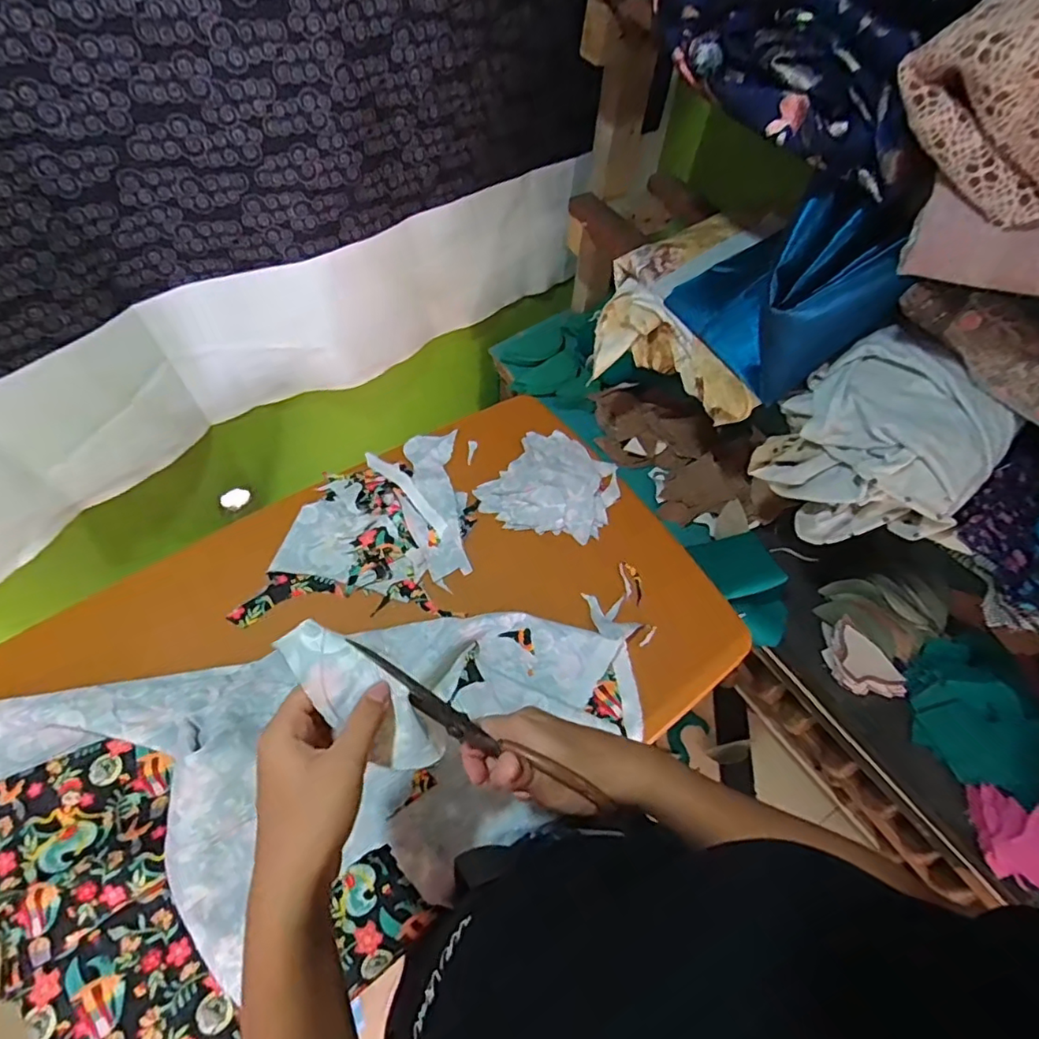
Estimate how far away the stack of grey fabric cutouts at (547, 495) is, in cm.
75.4
